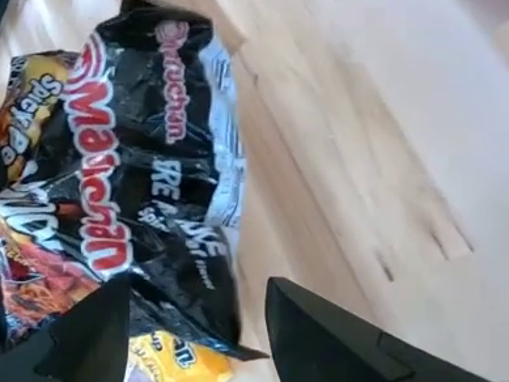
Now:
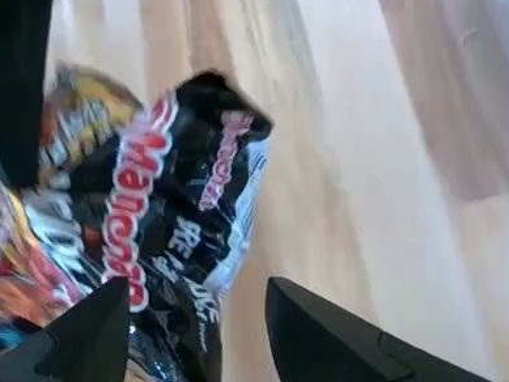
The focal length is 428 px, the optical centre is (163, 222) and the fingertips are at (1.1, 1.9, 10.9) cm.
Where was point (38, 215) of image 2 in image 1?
[11, 210]
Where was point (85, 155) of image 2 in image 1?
[43, 135]
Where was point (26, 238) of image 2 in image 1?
[12, 236]
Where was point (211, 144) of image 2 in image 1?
[155, 70]
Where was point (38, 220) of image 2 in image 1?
[12, 215]
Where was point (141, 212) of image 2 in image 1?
[111, 169]
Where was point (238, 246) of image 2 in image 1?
[231, 167]
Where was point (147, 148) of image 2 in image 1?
[91, 102]
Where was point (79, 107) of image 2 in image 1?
[30, 92]
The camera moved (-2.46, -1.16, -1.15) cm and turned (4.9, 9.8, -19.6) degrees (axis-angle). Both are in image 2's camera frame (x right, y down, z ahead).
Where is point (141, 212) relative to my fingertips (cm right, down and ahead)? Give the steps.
Match in image 1: (111, 169)
Lens distortion: small
Without the rotation = (111, 169) rotated by (-4.9, -9.8, 19.6) degrees = (52, 177)
Disparity in x = 52 − 141 = -89 px
Pixels from centre = 52 − 163 = -111 px
Depth = (focal length × move right − pixels from centre × move ahead) / disparity = (428 × (-2.46) − (-111) × (-1.15)) / (-89) = (-1052.88 − 127.65) / (-89) = -1180.53 / (-89) = 13.3 cm
Right of the camera = (x − centre x) × depth / focal length = (141 − 163) × 13.3 / 428 = -0.7 cm
Down from the camera = (y − centre y) × depth / focal length = (212 − 222) × 13.3 / 428 = -0.3 cm
Offset = (right, down, depth) − fingertips = (-0.7, -0.3, 13.3) − (1.1, 1.9, 10.9) = (-1.8, -2.2, 2.4) cm
Between the fingers? no
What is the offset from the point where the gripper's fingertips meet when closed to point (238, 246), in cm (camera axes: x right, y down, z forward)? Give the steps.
Match in image 1: (231, 167)
Lens distortion: small
Without the rotation = (231, 167) rotated by (-4.9, -9.8, 19.6) degrees = (166, 217)
Disparity in x = 166 − 238 = -72 px
Pixels from centre = 166 − 163 = 3 px
Depth = (focal length × move right − pixels from centre × move ahead) / disparity = (428 × (-2.46) − 3 × (-1.15)) / (-72) = (-1052.88 − (-3.45)) / (-72) = -1049.43 / (-72) = 14.6 cm
Right of the camera = (x − centre x) × depth / focal length = (238 − 163) × 14.6 / 428 = 2.6 cm
Down from the camera = (y − centre y) × depth / focal length = (246 − 222) × 14.6 / 428 = 0.8 cm
Offset = (right, down, depth) − fingertips = (2.6, 0.8, 14.6) − (1.1, 1.9, 10.9) = (1.5, -1.1, 3.7) cm
Between the fingers? no
